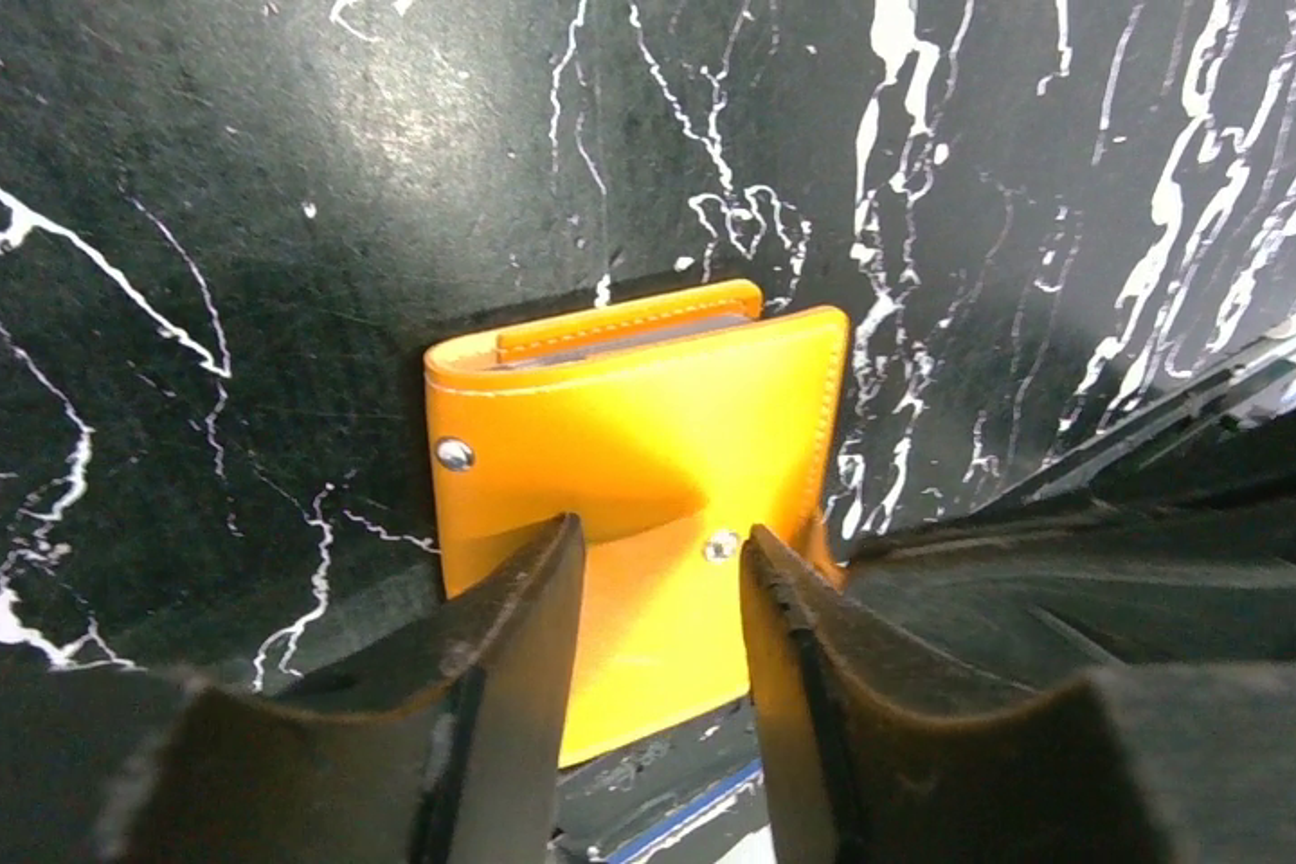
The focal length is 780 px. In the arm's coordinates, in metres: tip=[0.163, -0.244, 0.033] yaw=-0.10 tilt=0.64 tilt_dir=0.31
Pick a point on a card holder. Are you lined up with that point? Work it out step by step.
Card holder: at (632, 414)
Going straight down, the gripper lands at: (643, 523)
Error right in the image ≈ -0.002 m
Error up in the image ≈ 0.025 m
Image right, in the arm's axes = (cos(yaw), sin(yaw)) = (cos(-0.10), sin(-0.10)) = (0.995, -0.100)
Image up, in the arm's axes = (-sin(yaw), cos(yaw)) = (0.100, 0.995)
Move = error right × image right + error up × image up = -0.002 × (0.995, -0.100) + 0.025 × (0.100, 0.995) = (0.001, 0.025) m
New position = tip + move = (0.163, -0.244) + (0.001, 0.025) = (0.164, -0.219) m
Distance to move = √(0.001² + 0.025²) = 0.025 m
Lined up (within 0.02 m)? 0.025 ≥ 0.02, so no
